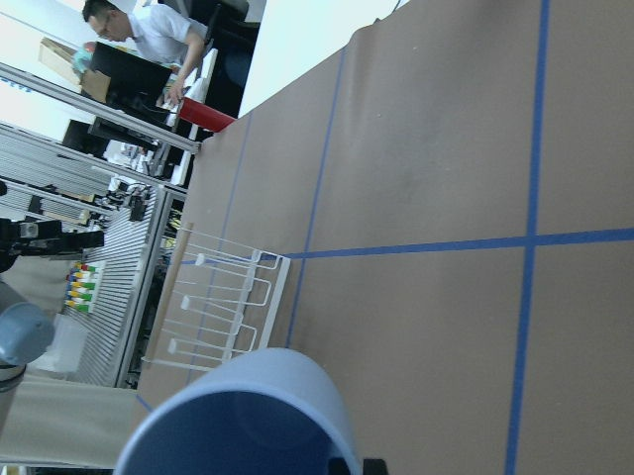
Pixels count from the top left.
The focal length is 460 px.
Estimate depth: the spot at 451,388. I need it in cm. ~48 centimetres
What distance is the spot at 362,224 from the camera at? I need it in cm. ~72 centimetres
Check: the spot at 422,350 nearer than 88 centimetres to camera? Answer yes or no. yes
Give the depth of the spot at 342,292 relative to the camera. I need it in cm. ~70 centimetres
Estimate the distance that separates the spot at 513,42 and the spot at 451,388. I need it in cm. ~42 centimetres
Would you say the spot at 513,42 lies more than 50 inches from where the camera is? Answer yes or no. no
